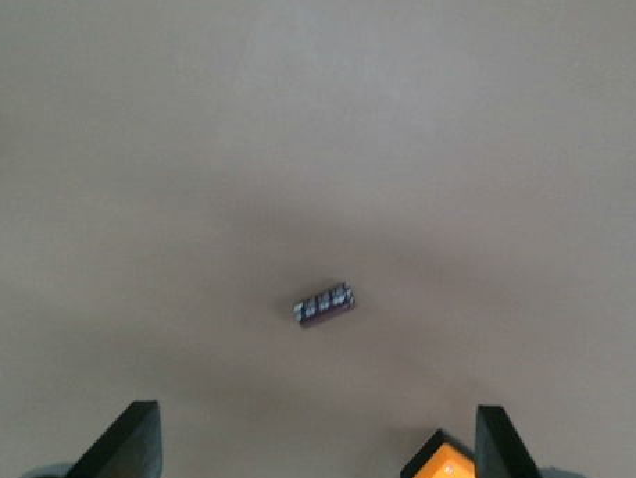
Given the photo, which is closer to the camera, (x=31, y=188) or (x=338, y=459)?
(x=31, y=188)

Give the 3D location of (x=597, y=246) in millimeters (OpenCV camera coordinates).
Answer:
(307, 9, 567)

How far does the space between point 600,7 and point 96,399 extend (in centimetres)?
69.8

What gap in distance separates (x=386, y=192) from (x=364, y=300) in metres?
0.123

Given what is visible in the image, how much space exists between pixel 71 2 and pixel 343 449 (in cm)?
56.8

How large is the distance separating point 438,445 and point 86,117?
0.523 metres

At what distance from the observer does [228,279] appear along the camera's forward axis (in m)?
0.603

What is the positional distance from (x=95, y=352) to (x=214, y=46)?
36.5 cm

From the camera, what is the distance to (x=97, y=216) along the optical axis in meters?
0.598

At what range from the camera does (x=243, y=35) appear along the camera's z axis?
0.549m

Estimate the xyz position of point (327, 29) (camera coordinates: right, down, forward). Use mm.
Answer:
(9, -213, 542)

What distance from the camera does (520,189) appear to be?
0.561 m

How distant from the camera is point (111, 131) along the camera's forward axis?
57.8 centimetres

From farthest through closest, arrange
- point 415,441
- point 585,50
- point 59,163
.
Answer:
point 415,441, point 59,163, point 585,50

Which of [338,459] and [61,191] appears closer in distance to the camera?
[61,191]

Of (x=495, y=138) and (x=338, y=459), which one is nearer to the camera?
(x=495, y=138)

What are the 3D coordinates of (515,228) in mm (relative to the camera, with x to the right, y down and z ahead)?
(215, -11, 569)

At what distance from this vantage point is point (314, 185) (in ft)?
1.887

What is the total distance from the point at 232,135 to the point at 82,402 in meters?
0.356

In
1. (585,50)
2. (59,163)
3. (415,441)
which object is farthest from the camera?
(415,441)

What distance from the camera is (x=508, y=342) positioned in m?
0.596

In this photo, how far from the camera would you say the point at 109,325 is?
2.046ft

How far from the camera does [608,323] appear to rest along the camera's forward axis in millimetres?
583
